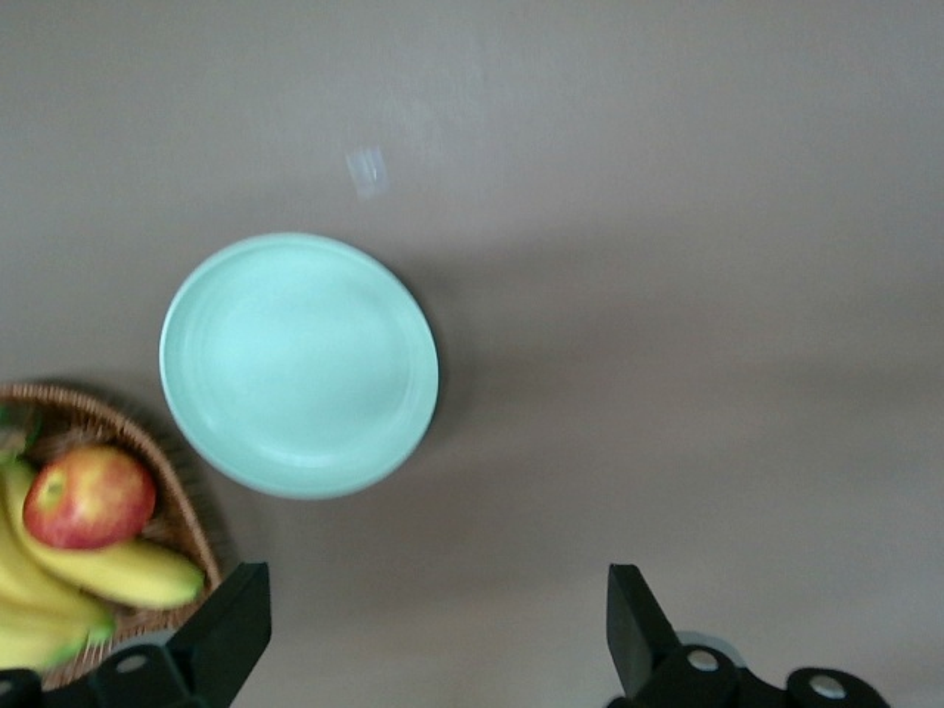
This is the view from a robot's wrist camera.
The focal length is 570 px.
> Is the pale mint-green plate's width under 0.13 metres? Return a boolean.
false
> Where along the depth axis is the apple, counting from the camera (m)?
I'd say 0.384 metres.
